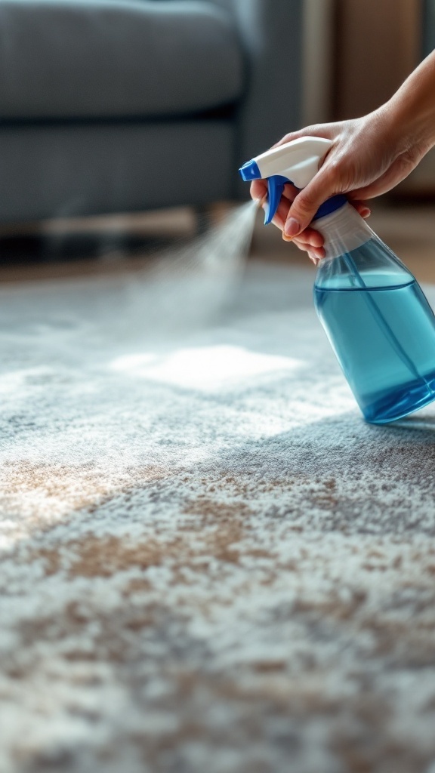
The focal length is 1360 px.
Tell me which of the point at (40, 571) and the white spray nozzle is more distant from the lens.
Answer:
white spray nozzle
At what distance from the camera does the blue trigger appear in cm?
Answer:
125.6
Find the depth of the point at (159, 642). (in cm)
Answer:
91.7
Depth reading at the point at (86, 620) in cm?
Answer:
94.1
Give me the range from the camera to the point at (49, 608). (in cm)
Answer:
95.5
How far is the point at (49, 608) from the white spray nozzle at (294, 159) in cm?
Answer:
50.2
